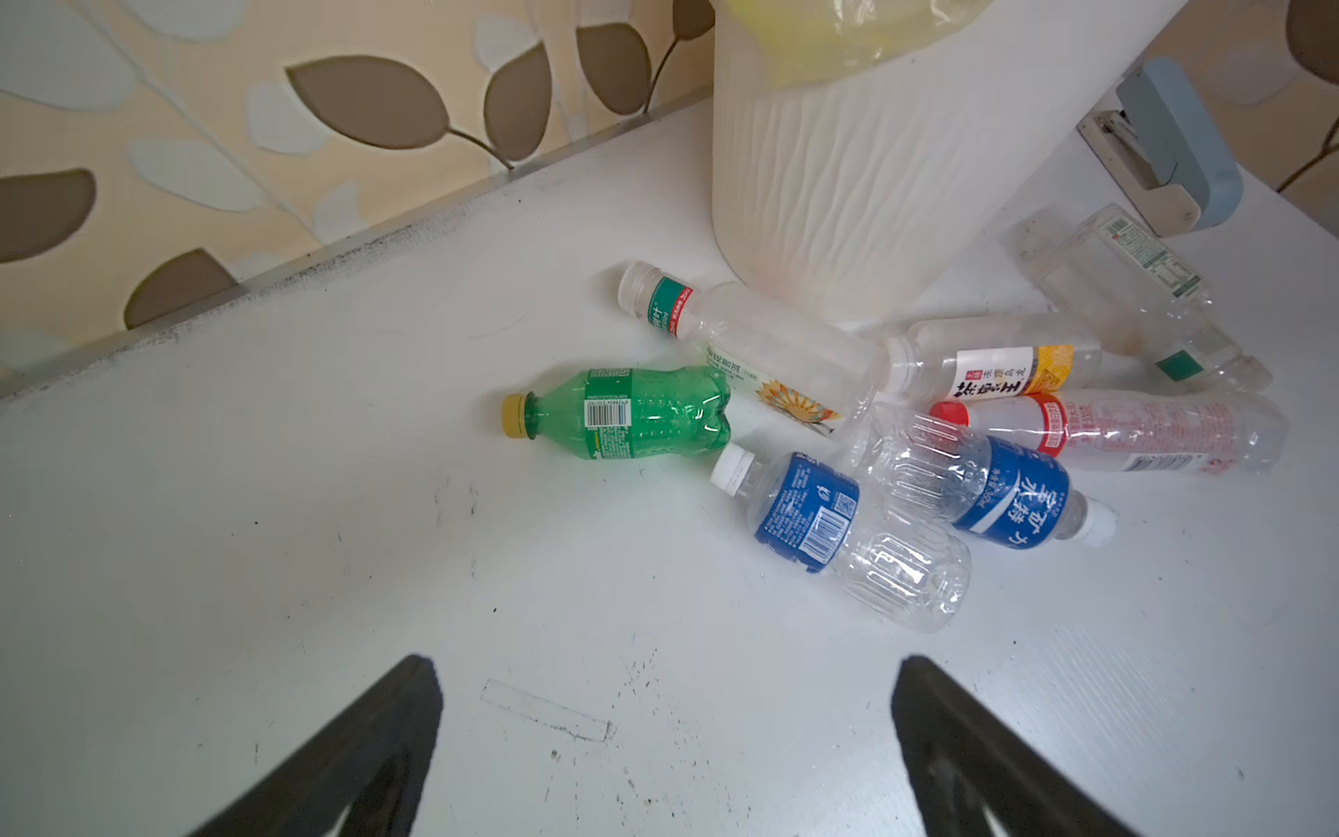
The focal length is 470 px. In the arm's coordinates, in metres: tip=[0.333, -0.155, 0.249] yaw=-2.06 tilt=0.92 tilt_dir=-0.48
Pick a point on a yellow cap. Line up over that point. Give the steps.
Yellow cap: pixel (513, 405)
Spot straight below the gripper: (665, 668)
Offset right in the image ≈ -0.106 m
Offset up in the image ≈ 0.155 m
Image right, in the arm's axes = (cos(yaw), sin(yaw)) = (cos(-2.06), sin(-2.06)) = (-0.470, -0.883)
Image up, in the arm's axes = (-sin(yaw), cos(yaw)) = (0.883, -0.470)
Move = offset right × image right + offset up × image up = -0.106 × (-0.470, -0.883) + 0.155 × (0.883, -0.470) = (0.187, 0.021) m
Target = tip + move = (0.333, -0.155) + (0.187, 0.021) = (0.520, -0.134) m
Distance to move = √(0.187² + 0.021²) = 0.188 m
Lined up before the move (within 0.02 m)? 0.188 ≥ 0.02, so no
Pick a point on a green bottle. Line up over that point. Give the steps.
Green bottle: pixel (621, 413)
Spot straight below the gripper: (665, 668)
Offset right in the image ≈ -0.029 m
Offset up in the image ≈ 0.142 m
Image right, in the arm's axes = (cos(yaw), sin(yaw)) = (cos(-2.06), sin(-2.06)) = (-0.470, -0.883)
Image up, in the arm's axes = (-sin(yaw), cos(yaw)) = (0.883, -0.470)
Move = offset right × image right + offset up × image up = -0.029 × (-0.470, -0.883) + 0.142 × (0.883, -0.470) = (0.139, -0.041) m
Target = tip + move = (0.333, -0.155) + (0.139, -0.041) = (0.472, -0.196) m
Distance to move = √(0.139² + (-0.041)²) = 0.145 m
Lined up before the move (within 0.02 m)? 0.145 ≥ 0.02, so no
